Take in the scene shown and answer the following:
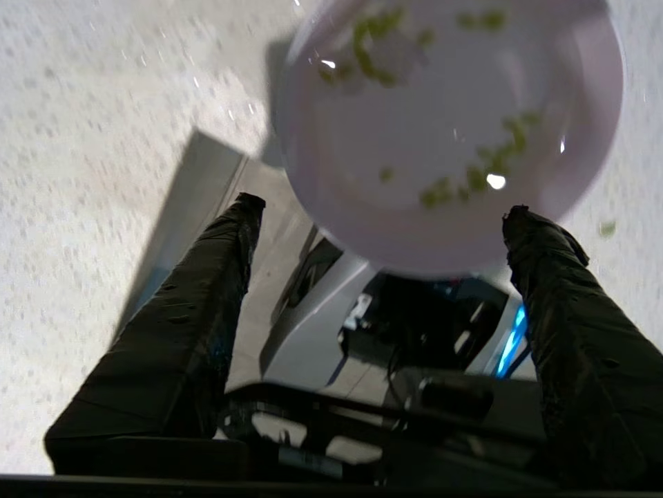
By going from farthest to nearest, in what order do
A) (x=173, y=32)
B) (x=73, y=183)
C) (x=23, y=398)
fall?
1. (x=23, y=398)
2. (x=73, y=183)
3. (x=173, y=32)

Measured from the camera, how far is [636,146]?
0.692ft

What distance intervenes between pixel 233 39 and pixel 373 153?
7.8 cm

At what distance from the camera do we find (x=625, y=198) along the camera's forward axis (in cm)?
22.4

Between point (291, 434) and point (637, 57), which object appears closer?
point (637, 57)

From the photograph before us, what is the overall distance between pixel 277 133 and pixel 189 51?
5.0 cm

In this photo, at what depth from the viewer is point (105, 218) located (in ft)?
0.77

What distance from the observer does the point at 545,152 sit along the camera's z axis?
210 millimetres

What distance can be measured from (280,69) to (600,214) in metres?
0.17

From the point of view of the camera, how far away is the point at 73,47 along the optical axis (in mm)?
196

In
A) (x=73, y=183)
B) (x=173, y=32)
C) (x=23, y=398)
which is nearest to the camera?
(x=173, y=32)

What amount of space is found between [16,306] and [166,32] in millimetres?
185

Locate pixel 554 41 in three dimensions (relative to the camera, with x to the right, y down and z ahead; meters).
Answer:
(0.094, -0.087, 0.190)

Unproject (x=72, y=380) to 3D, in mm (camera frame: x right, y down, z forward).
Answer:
(-168, 85, 290)

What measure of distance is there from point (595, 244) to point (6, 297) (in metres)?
0.33

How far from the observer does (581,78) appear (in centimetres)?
19.6

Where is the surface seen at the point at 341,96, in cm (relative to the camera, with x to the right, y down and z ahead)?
(0.4, -6.7, 20.1)

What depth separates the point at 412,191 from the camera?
219 mm

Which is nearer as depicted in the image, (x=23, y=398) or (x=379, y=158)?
(x=379, y=158)

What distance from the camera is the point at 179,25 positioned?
0.19 meters

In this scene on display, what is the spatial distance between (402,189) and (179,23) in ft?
0.40

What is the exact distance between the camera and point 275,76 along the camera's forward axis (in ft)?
0.65

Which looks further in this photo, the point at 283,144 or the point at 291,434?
the point at 291,434
